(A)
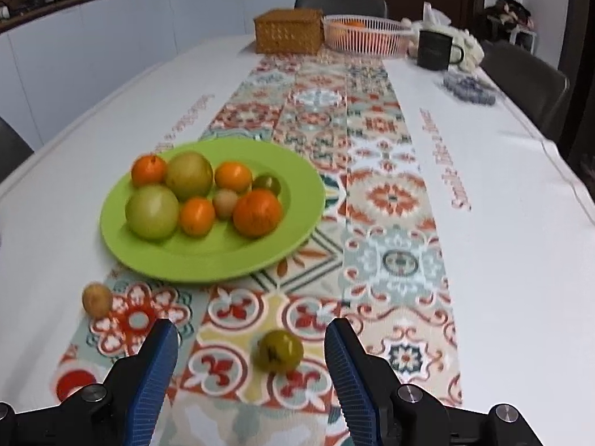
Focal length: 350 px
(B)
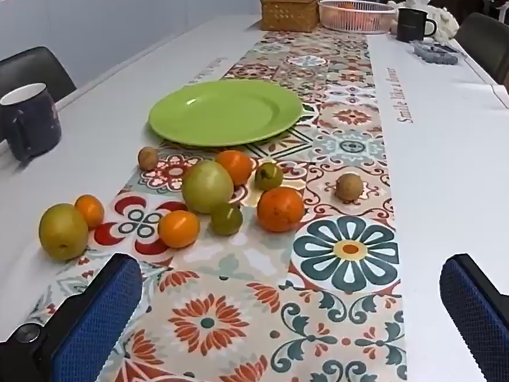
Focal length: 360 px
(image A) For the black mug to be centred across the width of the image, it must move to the left.
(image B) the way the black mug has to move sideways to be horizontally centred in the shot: right.
